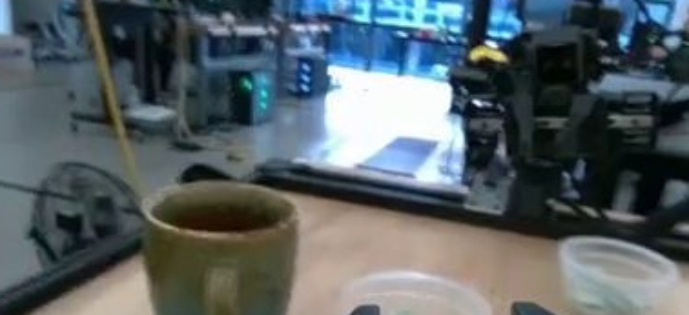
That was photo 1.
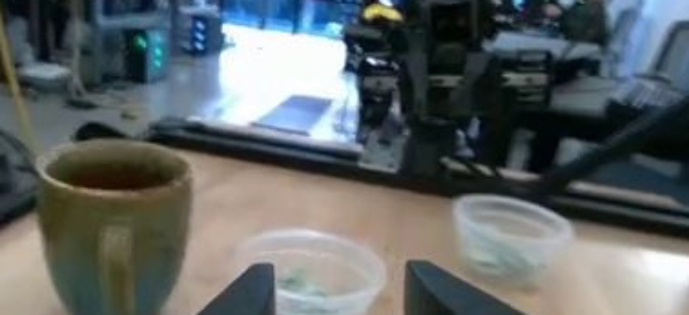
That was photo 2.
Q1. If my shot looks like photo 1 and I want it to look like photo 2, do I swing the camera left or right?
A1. Right

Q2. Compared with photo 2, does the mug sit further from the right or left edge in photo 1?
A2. Left

